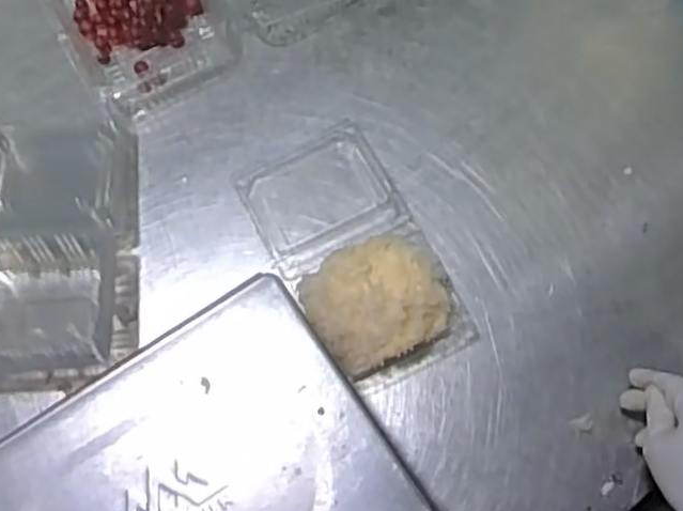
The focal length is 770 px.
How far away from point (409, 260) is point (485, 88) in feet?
0.656

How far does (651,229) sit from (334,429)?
1.131 ft

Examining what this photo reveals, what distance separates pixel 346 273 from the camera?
0.634 meters

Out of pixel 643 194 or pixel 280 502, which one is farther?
pixel 643 194

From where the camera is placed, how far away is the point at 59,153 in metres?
0.696

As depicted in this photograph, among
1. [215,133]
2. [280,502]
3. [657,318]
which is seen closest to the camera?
[280,502]

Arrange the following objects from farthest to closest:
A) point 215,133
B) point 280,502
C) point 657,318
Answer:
point 215,133, point 657,318, point 280,502

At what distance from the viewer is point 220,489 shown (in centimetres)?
53.5

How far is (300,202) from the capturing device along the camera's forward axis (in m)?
0.704

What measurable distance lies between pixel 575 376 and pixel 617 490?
96mm

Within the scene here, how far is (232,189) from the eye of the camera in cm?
71.3

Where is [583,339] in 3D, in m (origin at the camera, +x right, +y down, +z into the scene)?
(0.207, 0.072, 0.656)

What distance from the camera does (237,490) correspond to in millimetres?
534

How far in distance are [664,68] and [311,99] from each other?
334 millimetres

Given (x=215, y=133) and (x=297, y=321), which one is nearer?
(x=297, y=321)

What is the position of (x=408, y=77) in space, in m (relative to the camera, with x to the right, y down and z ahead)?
(0.064, -0.169, 0.733)

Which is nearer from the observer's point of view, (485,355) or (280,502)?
(280,502)

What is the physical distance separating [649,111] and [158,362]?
1.624 feet

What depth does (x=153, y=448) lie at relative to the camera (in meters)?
0.544

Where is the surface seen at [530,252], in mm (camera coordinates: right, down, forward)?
(169, -2, 683)

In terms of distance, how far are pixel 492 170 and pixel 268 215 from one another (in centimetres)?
20.9

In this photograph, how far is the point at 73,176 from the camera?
0.687m

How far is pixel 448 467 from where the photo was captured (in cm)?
63.7
